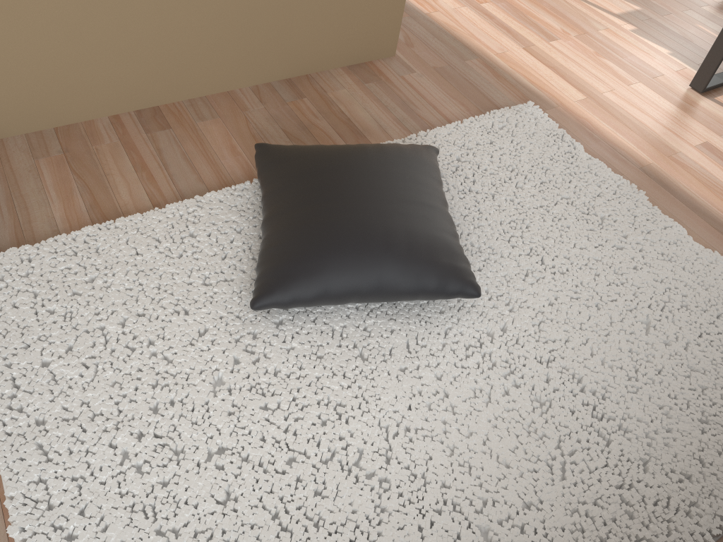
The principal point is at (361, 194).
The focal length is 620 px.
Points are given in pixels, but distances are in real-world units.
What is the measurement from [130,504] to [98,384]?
0.92 ft

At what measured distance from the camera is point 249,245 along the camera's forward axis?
5.65 ft

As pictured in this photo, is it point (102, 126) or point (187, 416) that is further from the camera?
point (102, 126)

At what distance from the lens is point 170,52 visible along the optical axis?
2.07 m

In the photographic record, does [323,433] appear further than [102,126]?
No

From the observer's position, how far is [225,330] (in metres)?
1.52

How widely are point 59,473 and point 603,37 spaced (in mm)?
2856

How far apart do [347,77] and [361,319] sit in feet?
3.87

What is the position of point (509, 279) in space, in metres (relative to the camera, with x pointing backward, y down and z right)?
(-1.76, 0.24, 0.42)

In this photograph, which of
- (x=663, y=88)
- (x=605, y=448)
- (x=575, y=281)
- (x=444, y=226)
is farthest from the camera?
(x=663, y=88)

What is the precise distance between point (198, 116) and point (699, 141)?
194cm

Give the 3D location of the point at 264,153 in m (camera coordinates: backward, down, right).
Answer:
(-1.86, -0.12, -0.29)

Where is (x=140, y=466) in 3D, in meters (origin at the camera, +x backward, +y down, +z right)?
(-1.28, 0.56, -0.45)

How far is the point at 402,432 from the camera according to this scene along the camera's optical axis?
1.39m

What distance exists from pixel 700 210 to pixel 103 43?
2054mm

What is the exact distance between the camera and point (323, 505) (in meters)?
1.25

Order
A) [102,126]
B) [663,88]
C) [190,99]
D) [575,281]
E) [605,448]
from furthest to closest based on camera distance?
[663,88], [190,99], [102,126], [575,281], [605,448]

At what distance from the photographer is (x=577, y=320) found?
5.53 feet

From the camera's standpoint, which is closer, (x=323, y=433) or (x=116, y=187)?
(x=323, y=433)

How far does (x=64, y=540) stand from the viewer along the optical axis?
3.76 ft

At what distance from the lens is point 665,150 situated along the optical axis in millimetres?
2392

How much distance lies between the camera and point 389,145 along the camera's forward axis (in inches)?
73.8

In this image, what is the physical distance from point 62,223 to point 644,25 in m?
2.87
